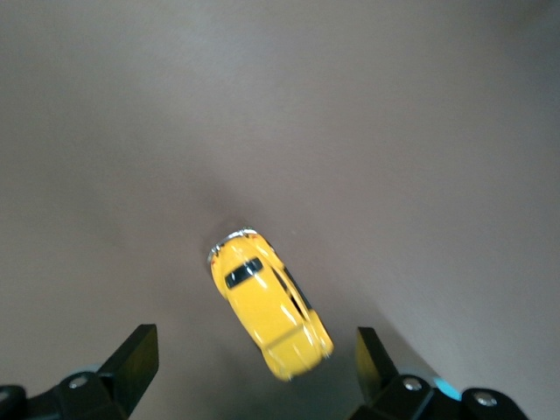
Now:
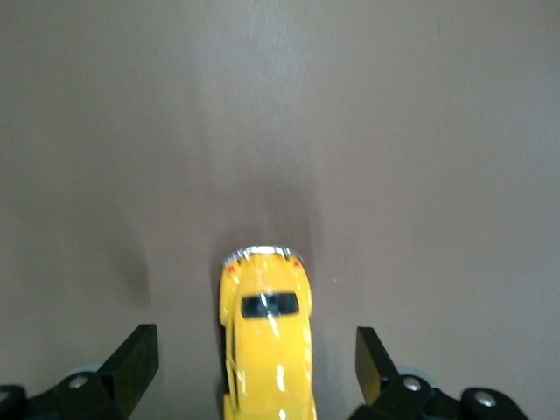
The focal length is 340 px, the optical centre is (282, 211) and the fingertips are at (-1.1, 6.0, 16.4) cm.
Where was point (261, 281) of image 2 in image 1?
[232, 260]
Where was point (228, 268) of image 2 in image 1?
[212, 261]
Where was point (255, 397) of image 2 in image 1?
[267, 338]
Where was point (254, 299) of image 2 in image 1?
[231, 274]
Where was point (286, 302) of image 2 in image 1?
[252, 266]
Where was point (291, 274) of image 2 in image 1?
[252, 245]
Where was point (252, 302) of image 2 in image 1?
[231, 276]
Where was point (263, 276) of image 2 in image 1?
[233, 256]
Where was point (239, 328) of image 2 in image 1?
[231, 298]
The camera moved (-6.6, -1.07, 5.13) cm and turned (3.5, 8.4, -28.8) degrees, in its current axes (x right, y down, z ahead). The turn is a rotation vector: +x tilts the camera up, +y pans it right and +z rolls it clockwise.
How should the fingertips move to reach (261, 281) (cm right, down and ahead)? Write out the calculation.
Match in image 1: (232, 260)
Lens distortion: small
Without the rotation = (232, 260) rotated by (-3.5, -8.4, 28.8) degrees = (157, 238)
Parallax in x = 157 - 261 = -104 px
Pixels from centre = 157 - 282 = -125 px
Depth = (focal length * move right - pixels from centre * move ahead) / parallax = (340 * (-6.6) - (-125) * 5.13) / (-104) = (-2244 - (-641.25)) / (-104) = -1602.75 / (-104) = 15.4 cm
Right of the camera = (x - centre x) * depth / focal length = (261 - 282) * 15.4 / 340 = -1.0 cm
Down from the camera = (y - centre y) * depth / focal length = (281 - 211) * 15.4 / 340 = 3.2 cm
From the fingertips = (right, down, depth) - fingertips = (-1.0, 3.2, 15.4) - (-1.1, 6.0, 16.4) = (0.1, -2.8, -1.0) cm
Between the fingers? no
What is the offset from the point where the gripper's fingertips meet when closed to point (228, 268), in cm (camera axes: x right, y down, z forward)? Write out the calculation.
Match in image 1: (212, 261)
Lens distortion: small
Without the rotation = (212, 261) rotated by (-3.5, -8.4, 28.8) degrees = (137, 229)
Parallax in x = 137 - 228 = -91 px
Pixels from centre = 137 - 282 = -145 px
Depth = (focal length * move right - pixels from centre * move ahead) / parallax = (340 * (-6.6) - (-145) * 5.13) / (-91) = (-2244 - (-743.85)) / (-91) = -1500.15 / (-91) = 16.5 cm
Right of the camera = (x - centre x) * depth / focal length = (228 - 282) * 16.5 / 340 = -2.6 cm
Down from the camera = (y - centre y) * depth / focal length = (268 - 211) * 16.5 / 340 = 2.8 cm
From the fingertips = (right, down, depth) - fingertips = (-2.6, 2.8, 16.5) - (-1.1, 6.0, 16.4) = (-1.5, -3.2, 0.1) cm
Between the fingers? no
